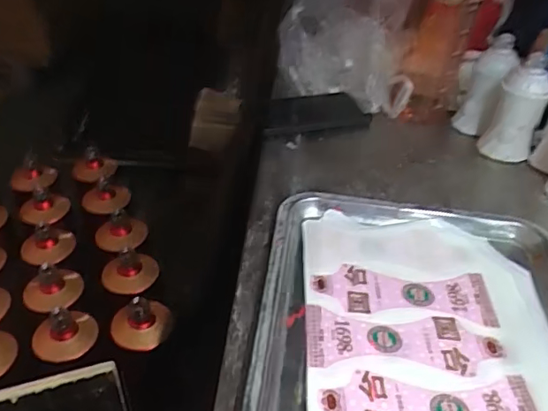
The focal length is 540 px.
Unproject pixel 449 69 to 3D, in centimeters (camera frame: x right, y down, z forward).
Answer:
(21.5, -16.7, 69.4)

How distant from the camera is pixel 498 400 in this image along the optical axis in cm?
38.9

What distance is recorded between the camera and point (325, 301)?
454 millimetres

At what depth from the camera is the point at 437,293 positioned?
47.3 centimetres

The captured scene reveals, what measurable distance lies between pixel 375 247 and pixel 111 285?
1.321ft

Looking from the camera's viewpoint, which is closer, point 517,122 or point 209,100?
point 517,122

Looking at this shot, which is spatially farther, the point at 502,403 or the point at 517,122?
the point at 517,122

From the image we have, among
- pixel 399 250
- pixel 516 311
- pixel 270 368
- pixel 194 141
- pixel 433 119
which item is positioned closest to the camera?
pixel 270 368

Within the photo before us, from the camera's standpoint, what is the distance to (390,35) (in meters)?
0.735

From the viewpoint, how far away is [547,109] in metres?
0.652

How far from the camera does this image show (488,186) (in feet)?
2.062

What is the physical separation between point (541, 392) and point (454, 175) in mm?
294

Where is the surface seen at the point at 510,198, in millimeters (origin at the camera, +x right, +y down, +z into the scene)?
(264, -7, 629)

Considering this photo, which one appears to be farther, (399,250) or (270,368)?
(399,250)

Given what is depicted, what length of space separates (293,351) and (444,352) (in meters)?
0.117

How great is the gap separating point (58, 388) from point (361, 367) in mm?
283

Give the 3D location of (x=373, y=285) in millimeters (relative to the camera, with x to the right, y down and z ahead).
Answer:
(86, 71, 474)

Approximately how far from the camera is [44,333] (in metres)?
0.631

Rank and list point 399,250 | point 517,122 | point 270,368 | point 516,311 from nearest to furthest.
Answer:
point 270,368
point 516,311
point 399,250
point 517,122

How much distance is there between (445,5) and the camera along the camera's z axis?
668mm

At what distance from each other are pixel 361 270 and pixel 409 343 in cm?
8.3

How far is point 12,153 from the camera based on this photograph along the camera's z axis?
3.960 feet
